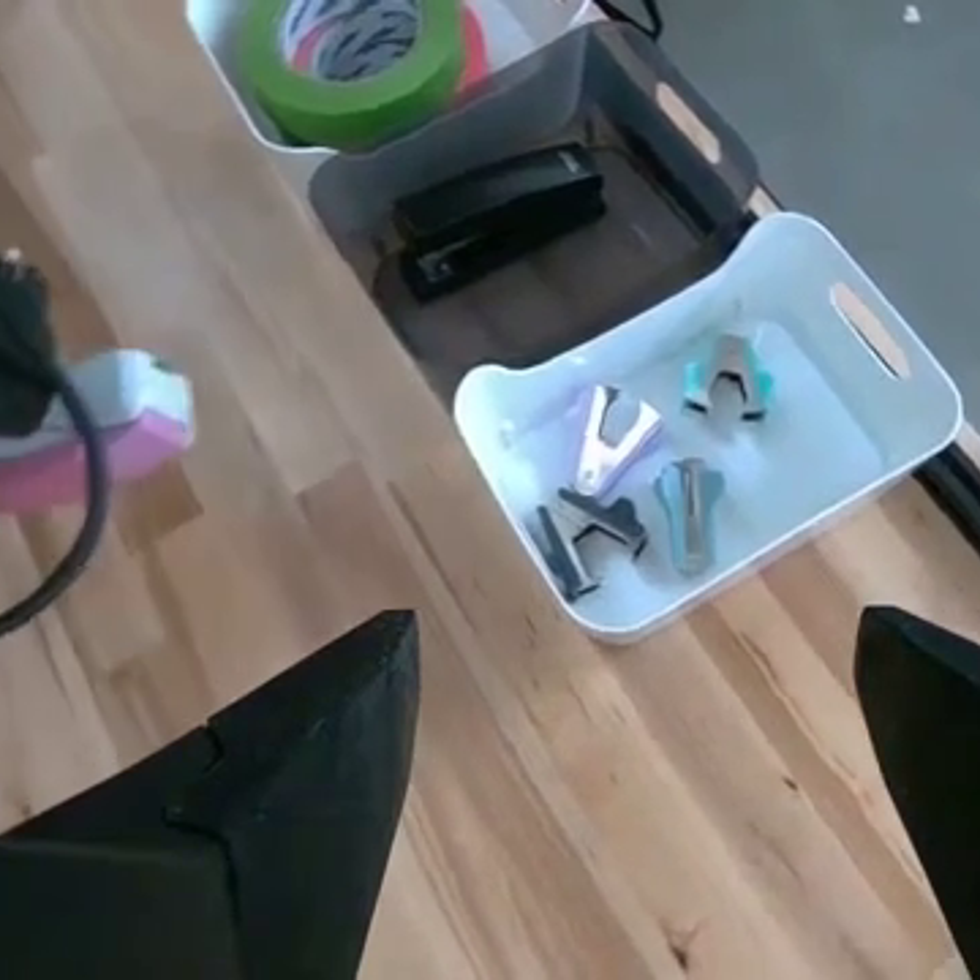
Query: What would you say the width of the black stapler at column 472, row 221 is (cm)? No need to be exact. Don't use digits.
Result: Five centimetres
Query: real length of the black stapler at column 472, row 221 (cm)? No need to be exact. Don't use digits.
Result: Twelve centimetres
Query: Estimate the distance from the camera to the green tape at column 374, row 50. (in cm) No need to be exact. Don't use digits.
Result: Forty-seven centimetres
